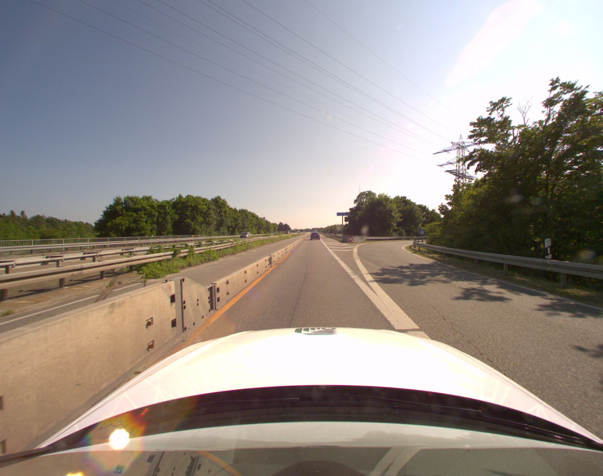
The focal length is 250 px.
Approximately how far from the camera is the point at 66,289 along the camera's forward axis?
7375 millimetres

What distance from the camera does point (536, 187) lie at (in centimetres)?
1347

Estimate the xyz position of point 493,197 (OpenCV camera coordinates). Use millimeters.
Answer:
(11434, -2379, 14512)

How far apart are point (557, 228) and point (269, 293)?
13.9 metres

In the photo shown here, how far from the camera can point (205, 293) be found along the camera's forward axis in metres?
4.91

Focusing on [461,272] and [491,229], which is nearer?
[461,272]

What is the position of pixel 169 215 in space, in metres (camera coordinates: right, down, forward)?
(-21.64, -3.63, 42.68)

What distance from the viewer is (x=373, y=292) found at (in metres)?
6.35

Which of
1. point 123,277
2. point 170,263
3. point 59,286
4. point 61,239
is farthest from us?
point 61,239

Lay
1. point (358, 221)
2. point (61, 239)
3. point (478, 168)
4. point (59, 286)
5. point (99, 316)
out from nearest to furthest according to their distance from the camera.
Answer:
point (99, 316)
point (59, 286)
point (478, 168)
point (61, 239)
point (358, 221)

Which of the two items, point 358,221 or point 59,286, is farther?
point 358,221

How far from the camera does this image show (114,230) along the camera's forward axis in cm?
3501

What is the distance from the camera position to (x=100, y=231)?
3973 cm

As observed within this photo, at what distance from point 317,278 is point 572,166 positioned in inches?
548

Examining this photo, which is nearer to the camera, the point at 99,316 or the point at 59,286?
the point at 99,316

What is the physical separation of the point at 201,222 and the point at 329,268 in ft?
166

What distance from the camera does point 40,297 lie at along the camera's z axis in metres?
6.50

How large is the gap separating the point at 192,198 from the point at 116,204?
15.1 meters

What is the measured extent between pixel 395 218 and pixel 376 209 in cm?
668

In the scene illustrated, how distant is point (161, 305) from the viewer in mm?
3460

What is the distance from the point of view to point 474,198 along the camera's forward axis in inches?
605

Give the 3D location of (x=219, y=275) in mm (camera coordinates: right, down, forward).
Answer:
(-3042, 1380, 9643)

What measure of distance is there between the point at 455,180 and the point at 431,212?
59.0 metres
